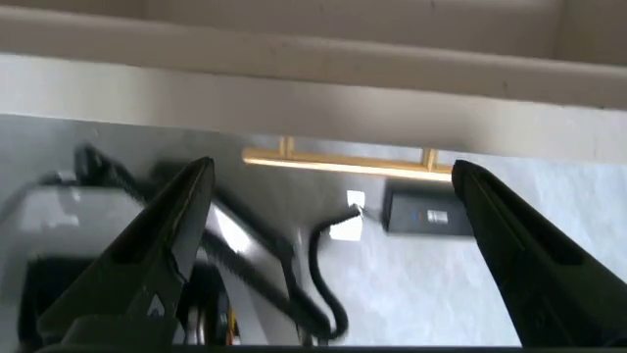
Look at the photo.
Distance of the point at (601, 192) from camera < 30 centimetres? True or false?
false
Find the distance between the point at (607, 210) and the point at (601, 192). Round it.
5 centimetres
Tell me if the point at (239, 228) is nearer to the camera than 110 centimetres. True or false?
true
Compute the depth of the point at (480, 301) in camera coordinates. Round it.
78 centimetres
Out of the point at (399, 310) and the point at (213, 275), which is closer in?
the point at (213, 275)
